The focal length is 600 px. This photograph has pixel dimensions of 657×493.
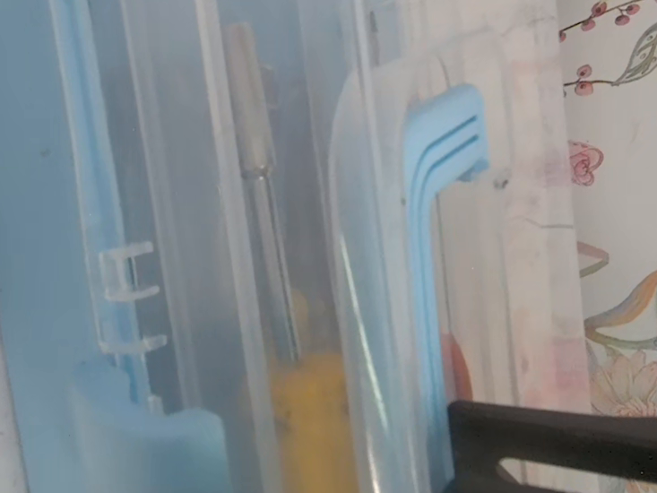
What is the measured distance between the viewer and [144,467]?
8.9cm

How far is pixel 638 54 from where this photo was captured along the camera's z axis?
72.3cm

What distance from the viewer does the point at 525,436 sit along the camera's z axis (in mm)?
139

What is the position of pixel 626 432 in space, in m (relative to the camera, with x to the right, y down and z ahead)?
(0.060, 0.036, 0.140)

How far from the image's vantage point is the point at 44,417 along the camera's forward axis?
0.161 metres

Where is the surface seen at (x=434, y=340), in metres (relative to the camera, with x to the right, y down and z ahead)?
(0.020, 0.018, 0.132)

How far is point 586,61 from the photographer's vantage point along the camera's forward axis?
75.0 cm

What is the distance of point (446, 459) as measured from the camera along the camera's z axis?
135 mm

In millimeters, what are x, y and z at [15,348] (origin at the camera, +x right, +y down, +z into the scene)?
(-91, 28, 161)

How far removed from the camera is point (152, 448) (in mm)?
89

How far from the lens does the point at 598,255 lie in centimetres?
73.0

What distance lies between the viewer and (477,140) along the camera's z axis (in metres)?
0.156
